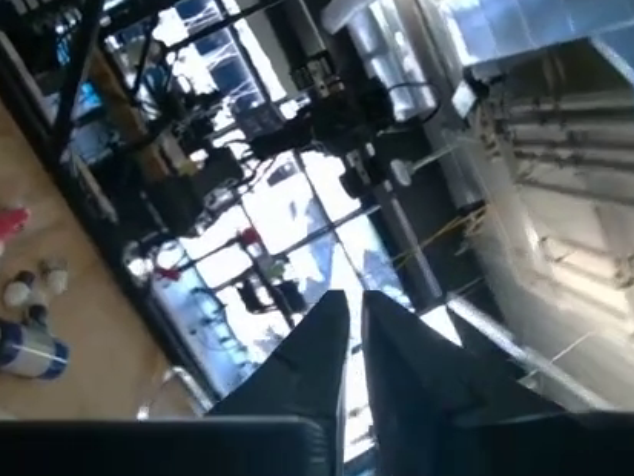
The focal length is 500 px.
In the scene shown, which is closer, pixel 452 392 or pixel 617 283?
pixel 452 392

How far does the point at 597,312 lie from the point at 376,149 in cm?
409.8

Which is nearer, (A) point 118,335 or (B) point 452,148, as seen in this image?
(A) point 118,335

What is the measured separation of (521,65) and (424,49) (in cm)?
77.1

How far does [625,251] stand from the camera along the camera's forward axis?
339.0 centimetres

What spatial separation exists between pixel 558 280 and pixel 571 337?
54.6 centimetres

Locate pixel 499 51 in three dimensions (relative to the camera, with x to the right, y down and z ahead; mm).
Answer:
(995, -1016, 2699)

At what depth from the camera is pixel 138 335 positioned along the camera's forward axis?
2.272ft

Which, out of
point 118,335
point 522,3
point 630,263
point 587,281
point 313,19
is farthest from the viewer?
point 313,19

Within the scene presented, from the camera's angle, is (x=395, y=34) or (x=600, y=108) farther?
(x=395, y=34)

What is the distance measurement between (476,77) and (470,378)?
3.830 metres

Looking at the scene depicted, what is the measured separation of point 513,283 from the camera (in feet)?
16.178

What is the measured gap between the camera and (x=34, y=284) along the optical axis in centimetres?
48.3

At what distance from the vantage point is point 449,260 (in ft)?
16.117

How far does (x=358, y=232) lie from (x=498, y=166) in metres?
1.319

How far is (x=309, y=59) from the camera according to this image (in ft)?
1.991

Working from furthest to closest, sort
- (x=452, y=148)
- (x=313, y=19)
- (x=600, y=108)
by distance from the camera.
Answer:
(x=452, y=148)
(x=313, y=19)
(x=600, y=108)

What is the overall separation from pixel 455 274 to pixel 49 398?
189.51 inches

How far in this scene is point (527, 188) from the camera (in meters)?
4.077

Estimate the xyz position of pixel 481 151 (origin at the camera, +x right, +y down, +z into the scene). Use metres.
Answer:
(1.428, -0.755, 4.333)

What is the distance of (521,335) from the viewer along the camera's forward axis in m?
4.952

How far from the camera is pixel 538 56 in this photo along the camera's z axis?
318.0cm

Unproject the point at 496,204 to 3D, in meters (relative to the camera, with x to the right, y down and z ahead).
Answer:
(1.653, -0.305, 4.593)
